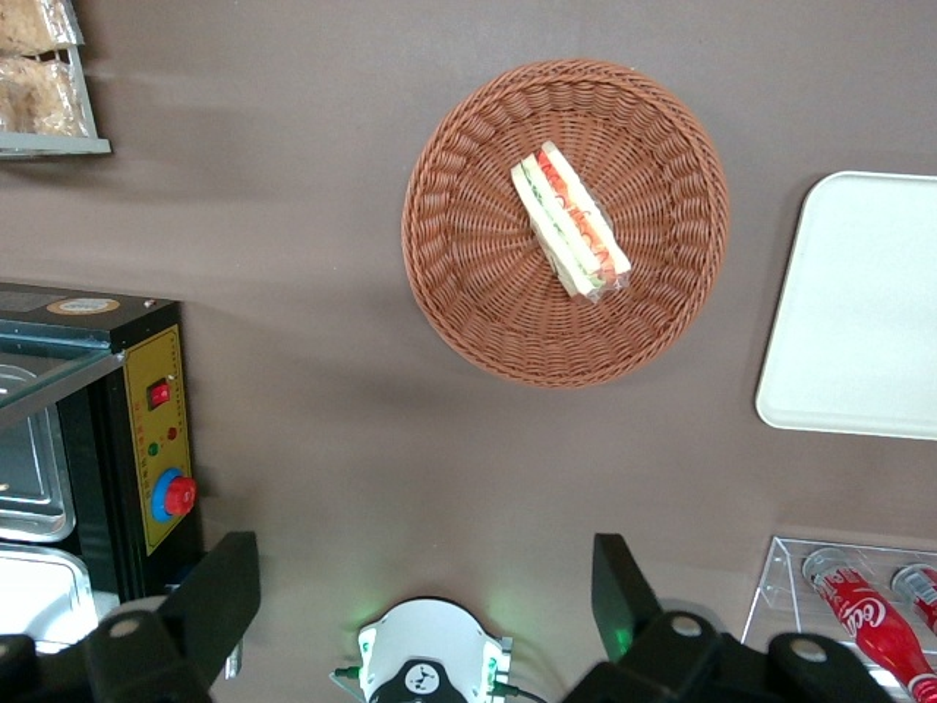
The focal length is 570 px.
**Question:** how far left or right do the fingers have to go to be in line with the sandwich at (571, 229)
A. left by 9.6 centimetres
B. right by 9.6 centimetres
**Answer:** B

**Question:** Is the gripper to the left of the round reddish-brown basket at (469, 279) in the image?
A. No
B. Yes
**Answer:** B

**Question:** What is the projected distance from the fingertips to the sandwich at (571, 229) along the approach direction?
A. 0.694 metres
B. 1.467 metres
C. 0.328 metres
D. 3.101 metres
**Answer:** C

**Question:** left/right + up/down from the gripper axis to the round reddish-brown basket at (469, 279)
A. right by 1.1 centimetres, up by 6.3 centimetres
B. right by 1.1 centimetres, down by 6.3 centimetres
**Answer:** A

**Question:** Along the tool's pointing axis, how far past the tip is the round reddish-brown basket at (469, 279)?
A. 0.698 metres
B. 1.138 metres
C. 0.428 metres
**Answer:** C

